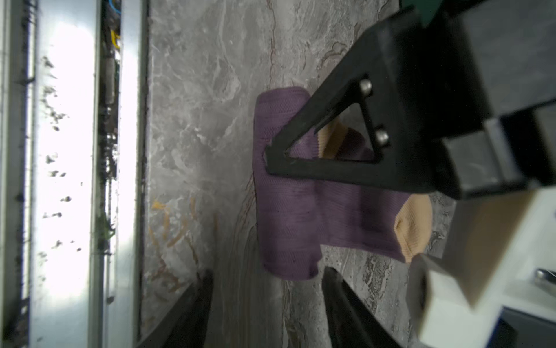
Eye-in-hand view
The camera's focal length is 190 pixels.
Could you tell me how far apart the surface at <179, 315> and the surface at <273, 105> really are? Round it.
10 centimeters.
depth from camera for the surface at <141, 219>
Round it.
11 centimeters.
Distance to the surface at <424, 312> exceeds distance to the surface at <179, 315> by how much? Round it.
2 centimeters.
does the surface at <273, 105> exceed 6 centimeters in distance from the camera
Yes.
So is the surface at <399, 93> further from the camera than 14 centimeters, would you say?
No.
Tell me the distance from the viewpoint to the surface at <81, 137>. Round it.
9 centimeters.
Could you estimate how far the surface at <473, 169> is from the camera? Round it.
5 centimeters.
